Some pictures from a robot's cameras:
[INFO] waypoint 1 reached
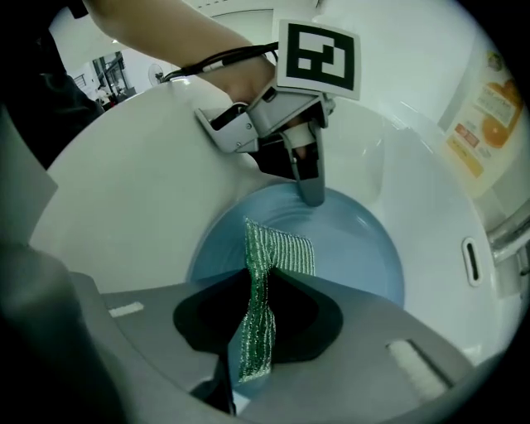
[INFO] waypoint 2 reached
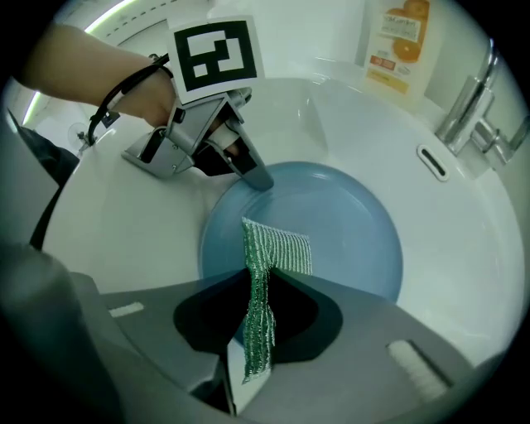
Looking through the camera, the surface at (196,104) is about 0.06 meters away.
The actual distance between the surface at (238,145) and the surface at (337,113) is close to 0.20 meters.
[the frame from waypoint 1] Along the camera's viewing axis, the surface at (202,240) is 0.12 meters out.
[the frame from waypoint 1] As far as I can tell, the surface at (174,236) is 0.09 meters from the camera.
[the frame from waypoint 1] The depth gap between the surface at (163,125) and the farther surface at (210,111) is 0.04 meters.
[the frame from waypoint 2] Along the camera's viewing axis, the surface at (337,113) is 0.17 meters out.
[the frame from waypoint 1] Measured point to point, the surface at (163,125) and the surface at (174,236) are 0.10 meters apart.
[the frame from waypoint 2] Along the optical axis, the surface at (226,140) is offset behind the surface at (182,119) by 0.04 meters.
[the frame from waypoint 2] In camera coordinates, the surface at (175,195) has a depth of 0.13 meters.
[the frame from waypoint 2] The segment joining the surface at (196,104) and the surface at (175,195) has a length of 0.11 meters.
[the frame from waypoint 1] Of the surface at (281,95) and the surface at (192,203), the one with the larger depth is the surface at (192,203).
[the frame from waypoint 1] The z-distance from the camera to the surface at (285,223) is 0.15 meters.
